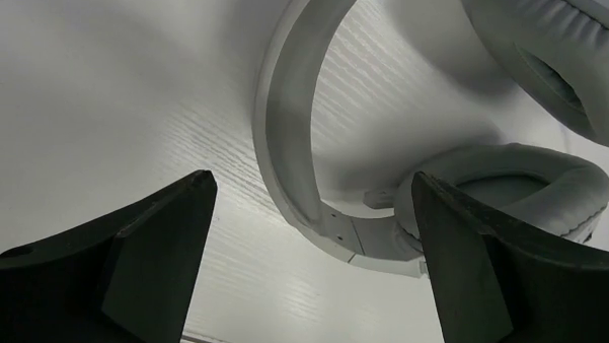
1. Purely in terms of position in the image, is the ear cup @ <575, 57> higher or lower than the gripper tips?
Higher.
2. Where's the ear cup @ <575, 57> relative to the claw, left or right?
Right.
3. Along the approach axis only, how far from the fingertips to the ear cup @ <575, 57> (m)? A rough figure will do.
Approx. 0.04 m.
